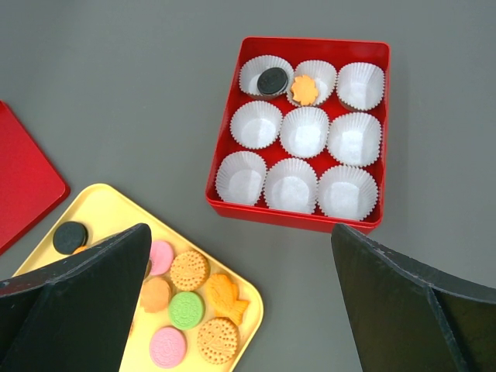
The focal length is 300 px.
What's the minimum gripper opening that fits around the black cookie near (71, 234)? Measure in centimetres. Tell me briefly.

4.7 centimeters wide.

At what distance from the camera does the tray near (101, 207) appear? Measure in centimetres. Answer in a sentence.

That's 43.2 centimeters.

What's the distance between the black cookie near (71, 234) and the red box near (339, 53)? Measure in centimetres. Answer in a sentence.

The distance is about 44.9 centimeters.

